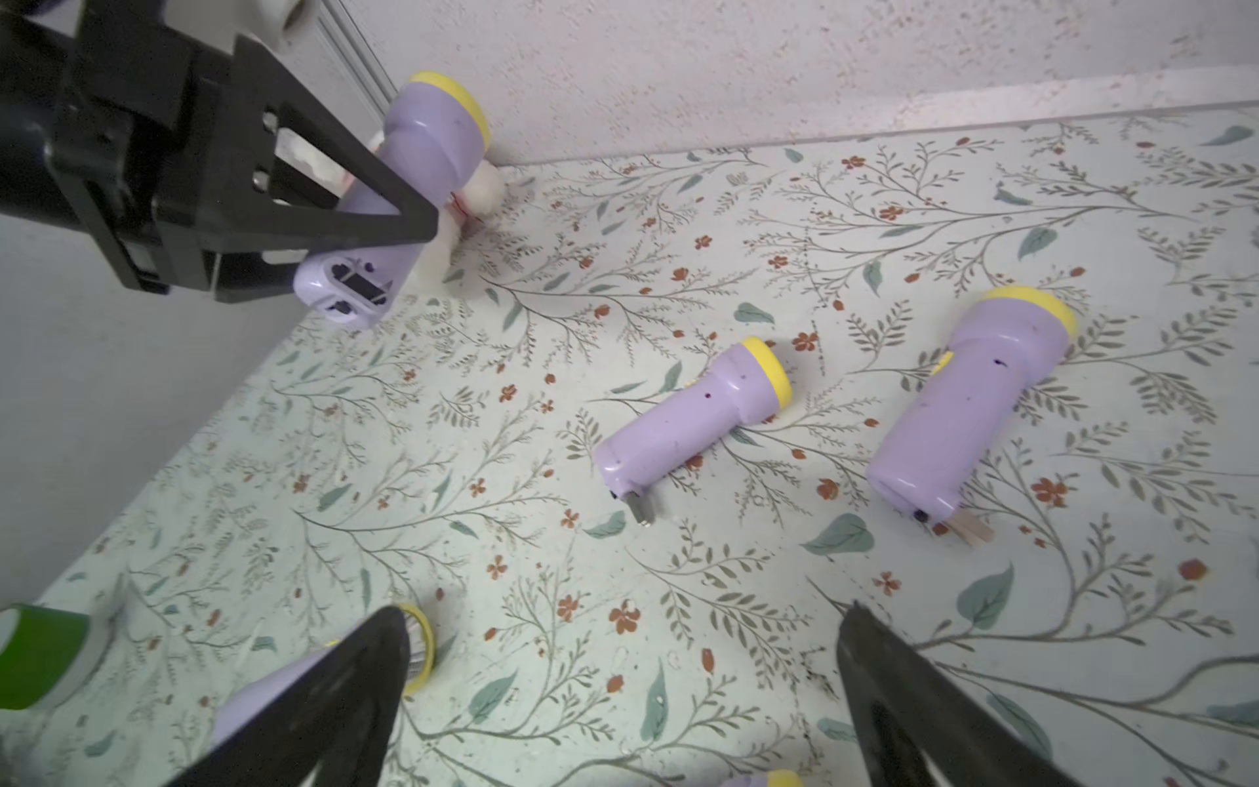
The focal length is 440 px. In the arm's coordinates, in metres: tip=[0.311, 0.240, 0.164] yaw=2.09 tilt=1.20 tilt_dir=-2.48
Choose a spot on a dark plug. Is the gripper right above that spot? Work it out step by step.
Dark plug: pixel (360, 290)
Going straight down, the gripper lands at: (739, 717)
Gap right in the picture: about -0.104 m
Gap up in the picture: about 0.120 m
Picture right, in the arm's axes = (cos(yaw), sin(yaw)) = (cos(2.09), sin(2.09)) = (-0.496, 0.868)
Picture up, in the arm's axes = (-sin(yaw), cos(yaw)) = (-0.868, -0.496)
Move = gap right * picture right + gap up * picture up = -0.104 * (-0.496, 0.868) + 0.120 * (-0.868, -0.496) = (-0.053, -0.150) m
Target = tip + move = (0.311, 0.240) + (-0.053, -0.150) = (0.258, 0.090) m
Distance to move = sqrt((-0.053)^2 + (-0.150)^2) = 0.159 m
Lined up (within 0.02 m)? 0.159 >= 0.02, so no
